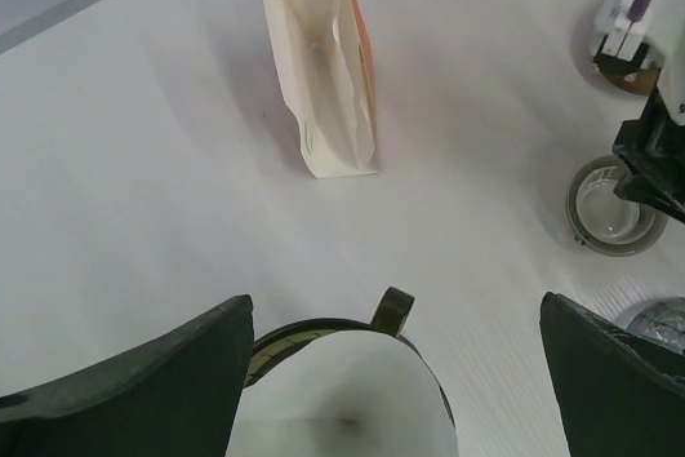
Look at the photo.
quick check: the orange-and-white filter box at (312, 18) left or right of the tool tip
Answer:
left
How far does the arm still need to advance before the fingertips are even with the orange-and-white filter box (metres)? No need to be exact. Digits only.
Answer:
0.30
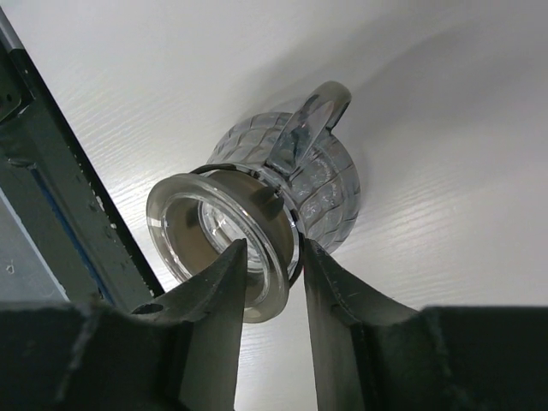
quick check: the looped handle left or right of the tool tip
Answer:
right
How far does the arm still need to advance before the fingertips are even with the looped handle (metres)? No need to be exact. Digits only.
Answer:
0.07
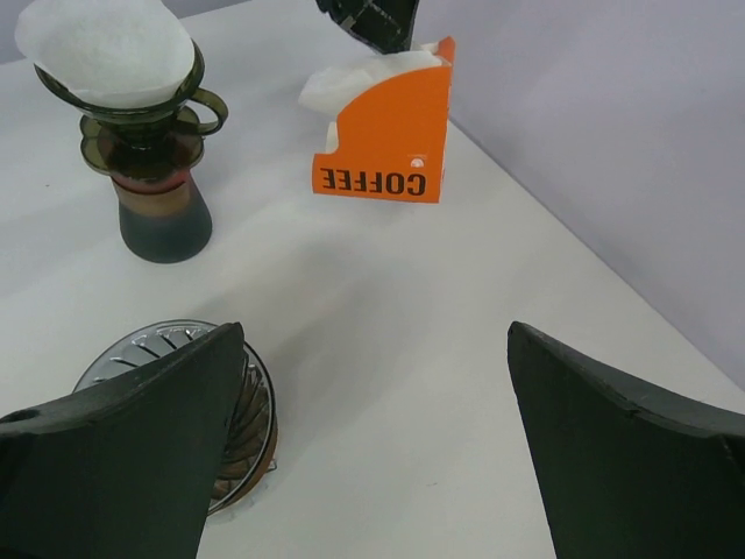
quick check: the white paper coffee filter at (120, 52) left or right of the tool tip
Answer:
left
How far does the arm still need to advance before the fingertips are even with the white paper coffee filter at (120, 52) (metres)? No need to be exact. Digits only.
Answer:
0.24
